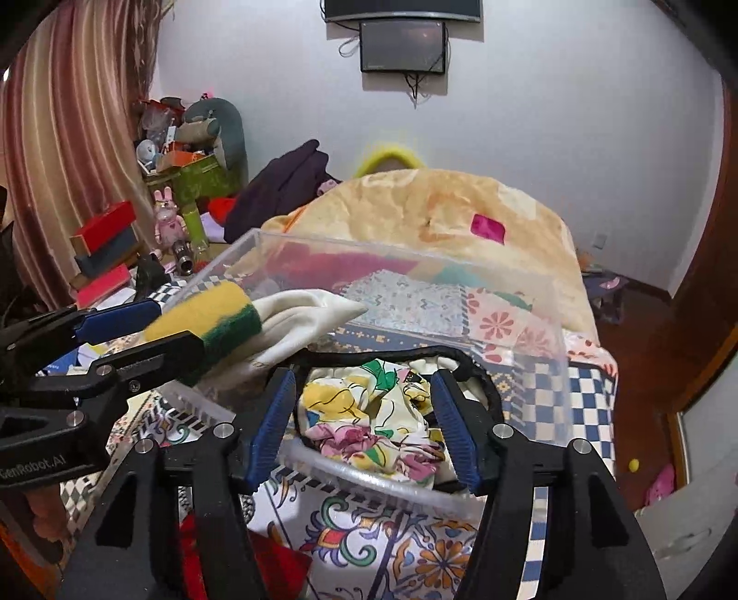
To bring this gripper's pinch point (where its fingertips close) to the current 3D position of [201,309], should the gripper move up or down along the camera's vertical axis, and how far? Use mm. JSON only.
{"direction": "up", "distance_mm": 35}

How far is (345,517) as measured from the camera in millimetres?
135

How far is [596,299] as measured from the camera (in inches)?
40.20

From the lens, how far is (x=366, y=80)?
107.8 cm

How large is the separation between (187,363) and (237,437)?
2.13 inches

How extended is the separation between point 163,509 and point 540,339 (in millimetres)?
210

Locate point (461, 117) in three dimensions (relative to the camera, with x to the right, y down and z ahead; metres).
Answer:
(0.482, -0.907, 1.087)

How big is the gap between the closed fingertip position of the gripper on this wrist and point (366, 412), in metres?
0.029

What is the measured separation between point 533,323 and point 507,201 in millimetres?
564

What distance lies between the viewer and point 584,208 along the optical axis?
1138mm

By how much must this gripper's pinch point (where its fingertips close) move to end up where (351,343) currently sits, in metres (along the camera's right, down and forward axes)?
(-0.009, -0.006, 0.108)

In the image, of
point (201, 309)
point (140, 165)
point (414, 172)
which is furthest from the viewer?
point (140, 165)

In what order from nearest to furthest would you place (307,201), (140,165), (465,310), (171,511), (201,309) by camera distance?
(171,511)
(201,309)
(465,310)
(307,201)
(140,165)

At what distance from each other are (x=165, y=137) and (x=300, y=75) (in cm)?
91.4

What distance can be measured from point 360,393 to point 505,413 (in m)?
0.112

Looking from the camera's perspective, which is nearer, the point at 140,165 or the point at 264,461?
the point at 264,461

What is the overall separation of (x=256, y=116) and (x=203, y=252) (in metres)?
1.039

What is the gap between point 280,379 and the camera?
101 millimetres

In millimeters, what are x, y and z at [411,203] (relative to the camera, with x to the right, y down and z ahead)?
(123, -251, 658)

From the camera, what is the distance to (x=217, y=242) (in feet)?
3.095

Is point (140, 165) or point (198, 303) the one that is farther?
point (140, 165)

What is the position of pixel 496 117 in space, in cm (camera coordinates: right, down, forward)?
(64.5, -89.8, 103.0)

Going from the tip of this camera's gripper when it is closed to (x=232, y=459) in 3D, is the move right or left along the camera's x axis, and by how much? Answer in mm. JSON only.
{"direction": "left", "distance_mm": 36}

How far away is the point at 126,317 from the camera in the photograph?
126 mm

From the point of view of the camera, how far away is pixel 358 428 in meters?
0.124

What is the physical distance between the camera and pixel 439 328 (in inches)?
9.32

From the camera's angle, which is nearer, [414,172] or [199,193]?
[414,172]
